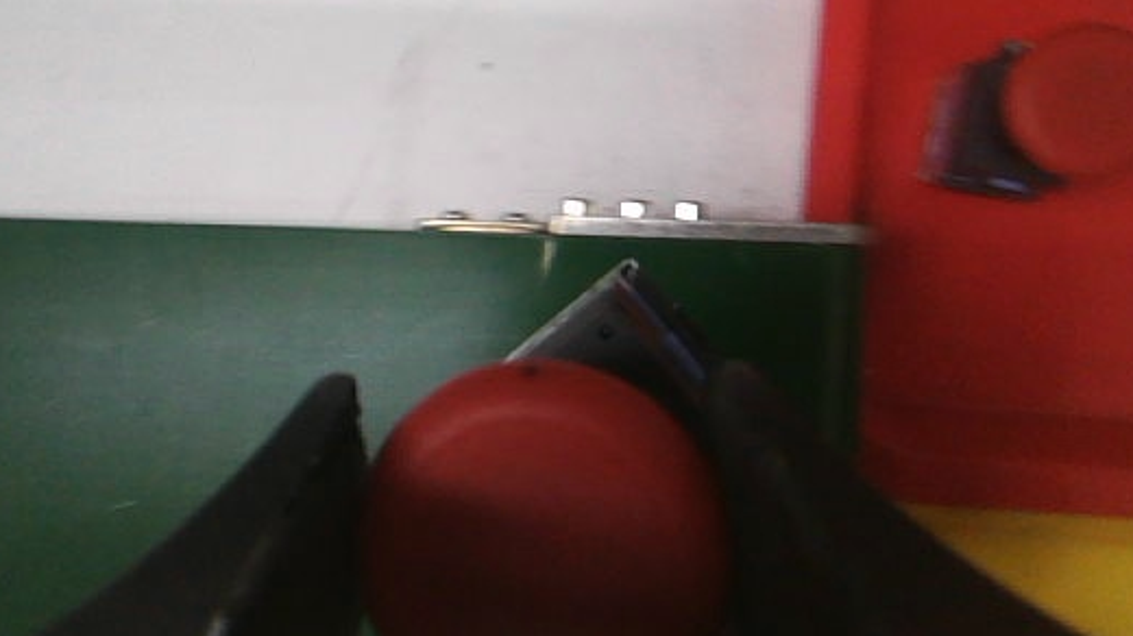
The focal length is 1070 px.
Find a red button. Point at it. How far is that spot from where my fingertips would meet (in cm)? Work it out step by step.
Where the fingertips would meet: pixel (554, 456), depth ≈ 11.7 cm
Red button: pixel (1088, 99), depth ≈ 25.1 cm
Ahead = object depth - fingertip depth = 25.1 - 11.7 = 13.4 cm
Right of the fingertips ≈ 12.7 cm
Down from the fingertips ≈ -4.7 cm
Distance = √(ahead² + right² + down²) = √(13.4² + 12.7² + (-4.7)²) = 19.1 cm
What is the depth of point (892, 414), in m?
0.309
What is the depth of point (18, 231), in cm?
26.5
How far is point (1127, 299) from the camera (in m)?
0.317
